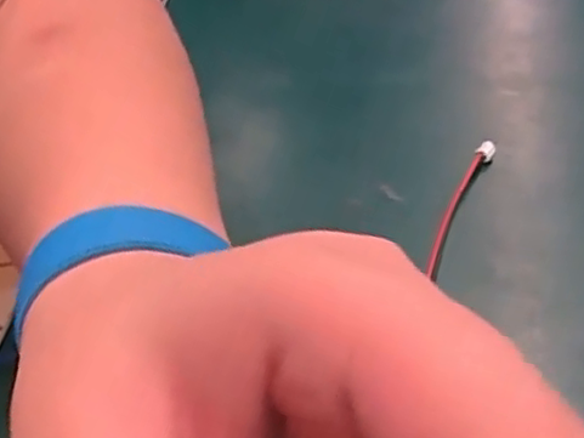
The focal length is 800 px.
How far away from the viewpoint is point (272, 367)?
0.330 feet

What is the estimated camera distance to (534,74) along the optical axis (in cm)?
32.1

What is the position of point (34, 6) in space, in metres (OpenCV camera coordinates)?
(-0.080, -0.066, 0.248)

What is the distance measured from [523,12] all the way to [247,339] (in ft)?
0.975

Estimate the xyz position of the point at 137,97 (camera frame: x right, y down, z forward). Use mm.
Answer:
(-45, -35, 233)

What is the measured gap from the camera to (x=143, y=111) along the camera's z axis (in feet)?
0.762

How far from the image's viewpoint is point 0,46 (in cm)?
25.0

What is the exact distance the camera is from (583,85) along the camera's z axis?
0.321m

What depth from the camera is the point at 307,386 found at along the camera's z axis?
0.096m

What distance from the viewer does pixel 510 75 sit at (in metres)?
0.331

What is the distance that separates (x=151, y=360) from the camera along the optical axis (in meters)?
0.110

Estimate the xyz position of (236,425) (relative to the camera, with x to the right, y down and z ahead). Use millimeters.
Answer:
(-7, 27, 104)

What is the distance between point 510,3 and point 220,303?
0.993ft

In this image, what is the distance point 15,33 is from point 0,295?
0.565 meters

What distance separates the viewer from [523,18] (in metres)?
0.352

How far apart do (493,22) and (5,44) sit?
213mm
